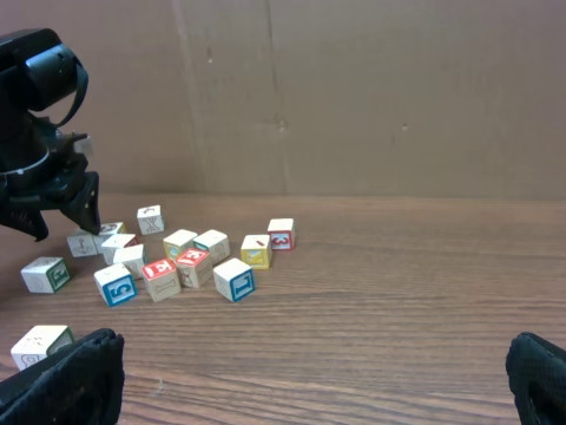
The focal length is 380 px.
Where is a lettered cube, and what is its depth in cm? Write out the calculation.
Location: (114, 282)
Edges: (109, 267), (123, 302)
Size in pixels = sqrt((123 - 109)^2 + (302 - 267)^2) = 38 px
Physical size: about 4.1 cm
Depth = focal length * physical size / size in pixels = 380 * 4.1 / 38 = 41.0 cm
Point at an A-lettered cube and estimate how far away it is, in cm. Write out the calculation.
Location: (44, 273)
Edges: (45, 257), (45, 292)
Size in pixels = 292 - 257 = 35 px
Physical size: about 3.9 cm
Depth = focal length * physical size / size in pixels = 380 * 3.9 / 35 = 42.3 cm
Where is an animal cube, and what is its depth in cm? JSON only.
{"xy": [47, 337], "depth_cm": 32.6}
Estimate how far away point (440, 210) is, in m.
0.57
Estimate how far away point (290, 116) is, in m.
0.59
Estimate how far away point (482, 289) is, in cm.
40.0
